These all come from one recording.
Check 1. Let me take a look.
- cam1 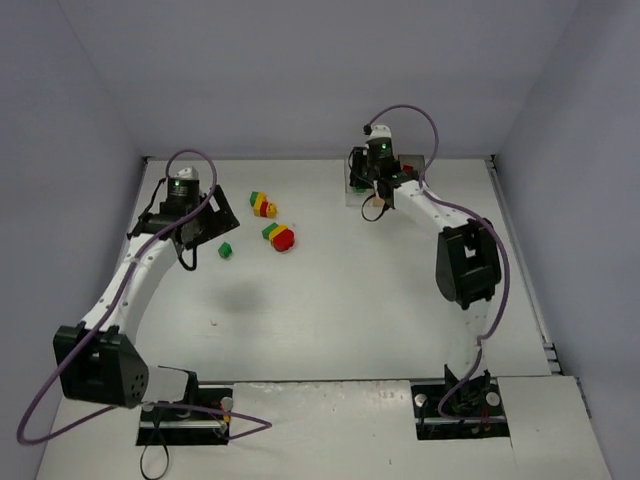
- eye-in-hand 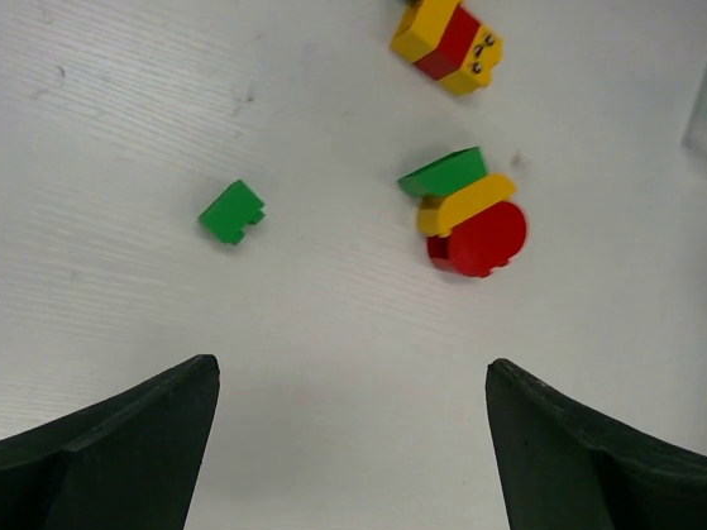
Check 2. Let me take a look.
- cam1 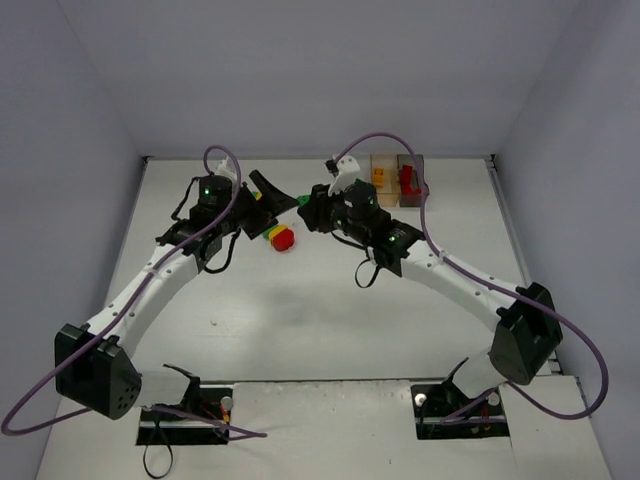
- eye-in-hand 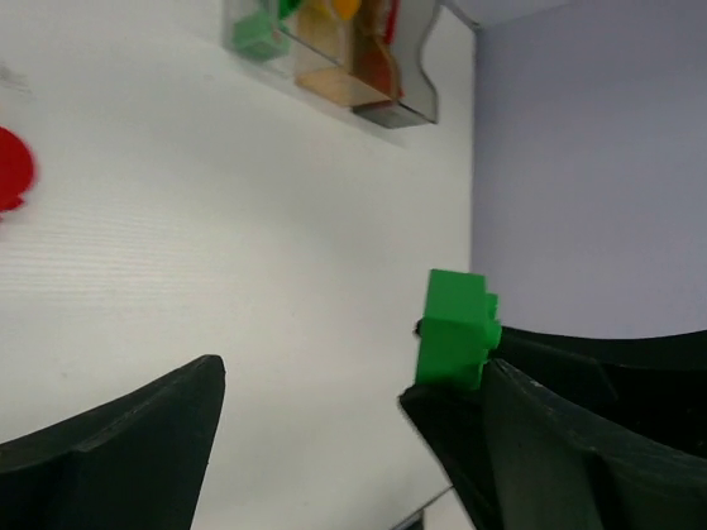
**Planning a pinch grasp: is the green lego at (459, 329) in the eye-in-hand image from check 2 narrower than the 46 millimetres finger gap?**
Yes.

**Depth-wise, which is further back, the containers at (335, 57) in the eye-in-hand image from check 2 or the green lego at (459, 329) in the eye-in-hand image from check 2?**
The containers.

